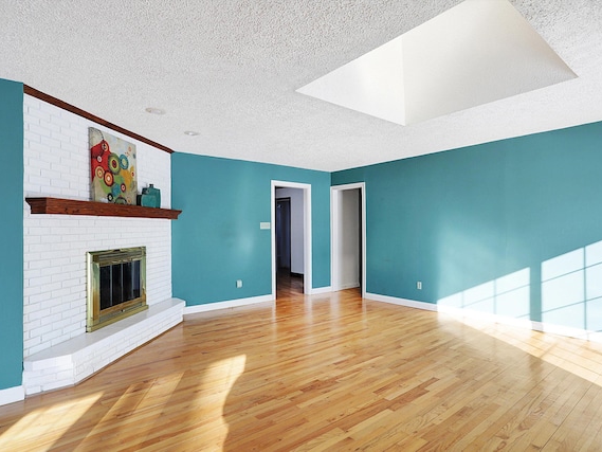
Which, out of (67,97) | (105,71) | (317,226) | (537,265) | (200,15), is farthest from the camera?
(317,226)

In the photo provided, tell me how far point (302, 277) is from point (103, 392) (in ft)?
20.3

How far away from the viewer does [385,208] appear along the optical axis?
606cm

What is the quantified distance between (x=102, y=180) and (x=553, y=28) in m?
3.95

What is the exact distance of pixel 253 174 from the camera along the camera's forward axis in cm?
583

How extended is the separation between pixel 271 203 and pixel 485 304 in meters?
3.66

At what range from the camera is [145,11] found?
5.83 feet

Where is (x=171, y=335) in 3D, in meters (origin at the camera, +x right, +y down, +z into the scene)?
(-1.58, 1.33, 4.11)

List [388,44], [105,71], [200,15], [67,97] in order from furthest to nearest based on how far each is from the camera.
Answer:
1. [388,44]
2. [67,97]
3. [105,71]
4. [200,15]

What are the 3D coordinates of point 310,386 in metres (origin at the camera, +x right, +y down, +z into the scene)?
(0.08, 1.32, 2.78)

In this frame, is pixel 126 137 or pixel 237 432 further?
pixel 126 137

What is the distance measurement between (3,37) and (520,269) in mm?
5503

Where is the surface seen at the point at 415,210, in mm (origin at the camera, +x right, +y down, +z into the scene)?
(1882, -262, 5635)

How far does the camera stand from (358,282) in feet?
24.9

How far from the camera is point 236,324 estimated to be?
15.0 ft

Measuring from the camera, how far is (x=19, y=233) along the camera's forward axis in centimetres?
259

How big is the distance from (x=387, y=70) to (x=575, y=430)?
3.38m

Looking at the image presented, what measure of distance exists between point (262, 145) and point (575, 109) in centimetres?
350

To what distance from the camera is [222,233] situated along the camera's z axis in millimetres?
5471

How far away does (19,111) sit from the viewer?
2.62 m

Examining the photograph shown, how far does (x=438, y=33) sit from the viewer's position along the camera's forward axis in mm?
3335

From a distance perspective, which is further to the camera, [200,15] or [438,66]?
[438,66]

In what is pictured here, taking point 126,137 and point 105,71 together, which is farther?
point 126,137
